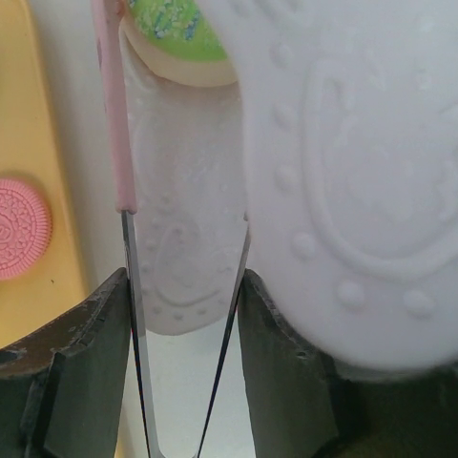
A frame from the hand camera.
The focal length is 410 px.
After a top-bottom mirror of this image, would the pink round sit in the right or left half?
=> Left.
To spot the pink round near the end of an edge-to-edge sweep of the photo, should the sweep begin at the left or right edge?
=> Right.
